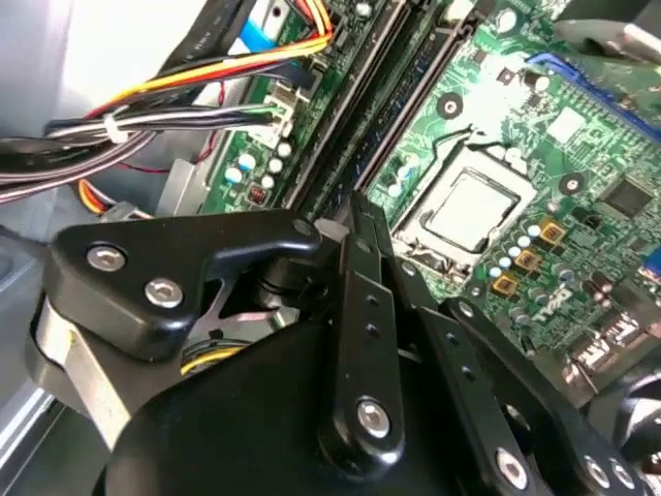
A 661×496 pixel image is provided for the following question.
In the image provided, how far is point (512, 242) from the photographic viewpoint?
0.215 metres

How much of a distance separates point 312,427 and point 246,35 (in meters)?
0.125

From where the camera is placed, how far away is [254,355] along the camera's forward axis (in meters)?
0.074

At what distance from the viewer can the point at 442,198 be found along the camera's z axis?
0.658 feet

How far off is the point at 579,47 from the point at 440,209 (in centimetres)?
8.6

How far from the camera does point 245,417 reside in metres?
0.062

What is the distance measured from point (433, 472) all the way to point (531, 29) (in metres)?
0.174

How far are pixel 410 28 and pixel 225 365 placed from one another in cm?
15.0

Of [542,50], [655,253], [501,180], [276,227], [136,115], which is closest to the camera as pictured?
[276,227]

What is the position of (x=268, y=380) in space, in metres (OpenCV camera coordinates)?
(-0.011, 0.023, 0.070)

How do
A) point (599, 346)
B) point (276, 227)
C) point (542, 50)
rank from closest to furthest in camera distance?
point (276, 227), point (542, 50), point (599, 346)

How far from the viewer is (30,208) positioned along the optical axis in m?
0.160

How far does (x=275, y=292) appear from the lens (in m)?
0.113

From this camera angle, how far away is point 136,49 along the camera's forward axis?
0.624ft

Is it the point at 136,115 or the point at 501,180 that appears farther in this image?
the point at 501,180

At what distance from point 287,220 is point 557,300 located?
0.191 m

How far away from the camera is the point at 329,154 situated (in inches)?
7.34

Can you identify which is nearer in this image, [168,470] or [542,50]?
[168,470]

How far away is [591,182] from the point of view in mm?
200

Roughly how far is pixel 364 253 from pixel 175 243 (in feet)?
0.176

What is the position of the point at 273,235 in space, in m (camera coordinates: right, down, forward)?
(-0.015, -0.003, 0.108)

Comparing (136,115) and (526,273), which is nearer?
(136,115)

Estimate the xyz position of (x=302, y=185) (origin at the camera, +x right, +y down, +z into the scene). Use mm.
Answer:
(-12, -27, 185)
